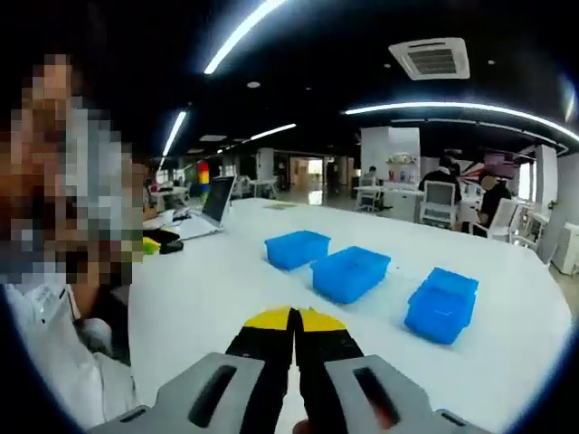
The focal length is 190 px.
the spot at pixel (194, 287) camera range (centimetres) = 41
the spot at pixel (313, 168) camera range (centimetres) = 484
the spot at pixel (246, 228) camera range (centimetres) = 91
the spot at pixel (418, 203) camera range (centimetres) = 258
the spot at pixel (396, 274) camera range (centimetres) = 44
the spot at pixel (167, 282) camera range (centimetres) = 41
